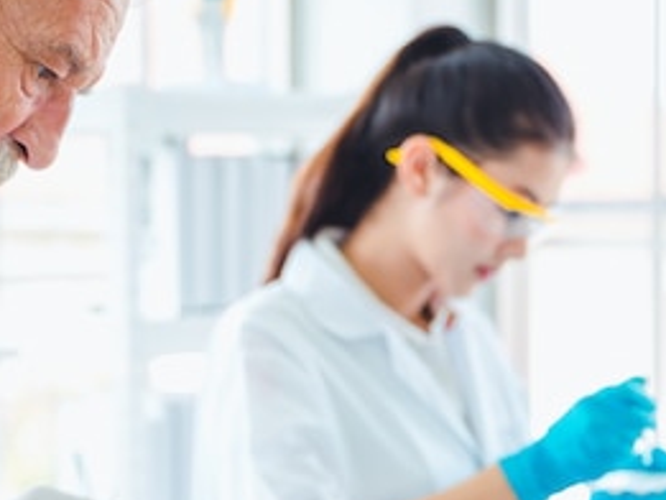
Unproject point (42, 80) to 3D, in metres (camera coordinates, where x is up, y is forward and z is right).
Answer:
(0.12, 1.35, -0.21)

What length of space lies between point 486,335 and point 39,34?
136cm

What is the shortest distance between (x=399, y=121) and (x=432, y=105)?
6 centimetres

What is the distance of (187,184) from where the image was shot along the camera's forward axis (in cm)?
302

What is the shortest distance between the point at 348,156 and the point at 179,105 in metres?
0.64

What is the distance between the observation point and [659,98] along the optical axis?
370 centimetres

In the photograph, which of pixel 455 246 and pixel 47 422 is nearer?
pixel 455 246

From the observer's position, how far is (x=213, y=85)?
120 inches

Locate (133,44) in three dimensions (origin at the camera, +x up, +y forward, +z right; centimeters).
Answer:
(41, 364, -40)

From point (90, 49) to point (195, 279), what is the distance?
1698mm

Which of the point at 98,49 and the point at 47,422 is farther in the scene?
the point at 47,422

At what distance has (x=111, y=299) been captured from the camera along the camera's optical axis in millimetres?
2907

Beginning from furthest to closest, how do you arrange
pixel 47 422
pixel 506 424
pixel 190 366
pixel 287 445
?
pixel 47 422 → pixel 190 366 → pixel 506 424 → pixel 287 445

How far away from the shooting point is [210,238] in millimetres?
3064

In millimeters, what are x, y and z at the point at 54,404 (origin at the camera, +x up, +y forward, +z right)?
(-336, 3957, -606)

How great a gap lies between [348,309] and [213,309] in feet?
2.49

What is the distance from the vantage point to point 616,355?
3755mm

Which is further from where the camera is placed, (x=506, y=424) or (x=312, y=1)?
(x=312, y=1)

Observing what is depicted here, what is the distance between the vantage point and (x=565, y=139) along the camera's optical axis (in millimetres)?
2290

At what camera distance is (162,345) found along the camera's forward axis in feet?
9.59

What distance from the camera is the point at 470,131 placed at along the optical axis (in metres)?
2.26

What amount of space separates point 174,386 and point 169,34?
0.93 m

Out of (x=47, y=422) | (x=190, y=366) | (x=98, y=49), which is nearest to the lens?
(x=98, y=49)
